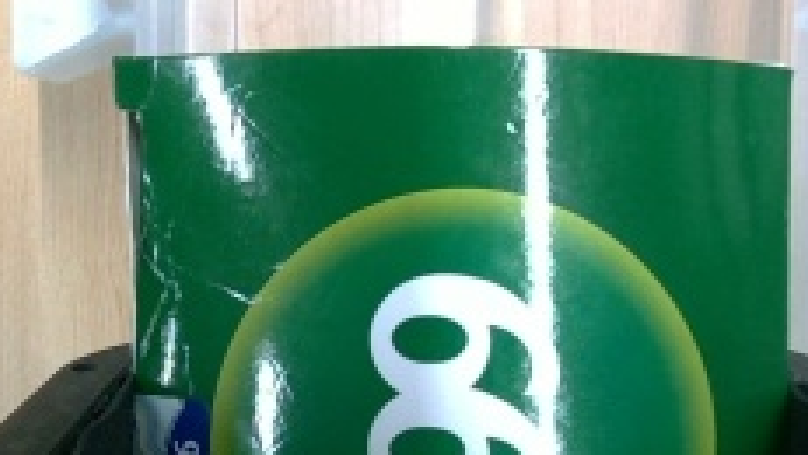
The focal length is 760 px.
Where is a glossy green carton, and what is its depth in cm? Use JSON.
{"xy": [463, 232], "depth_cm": 7.2}
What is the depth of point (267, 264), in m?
0.075
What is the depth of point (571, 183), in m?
0.072
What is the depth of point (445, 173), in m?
0.072
